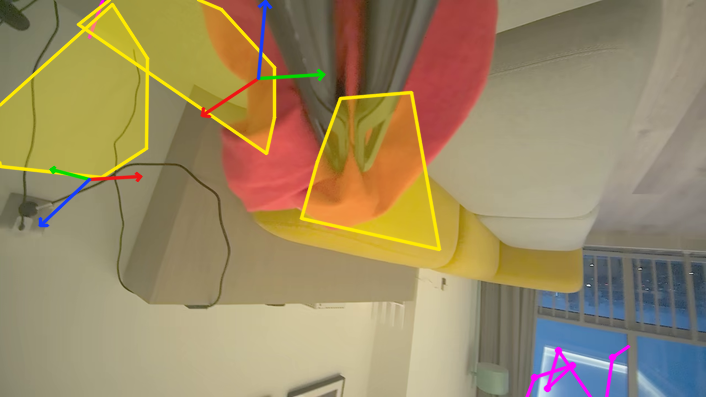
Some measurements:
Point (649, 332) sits 2163 mm from the camera.
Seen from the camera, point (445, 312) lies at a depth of 2021 mm.
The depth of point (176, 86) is 836 mm.
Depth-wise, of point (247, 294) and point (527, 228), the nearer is point (247, 294).
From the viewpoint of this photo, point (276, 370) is 1150 mm away.
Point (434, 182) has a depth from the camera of 1084 mm.
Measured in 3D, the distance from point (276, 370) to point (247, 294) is 565 mm.
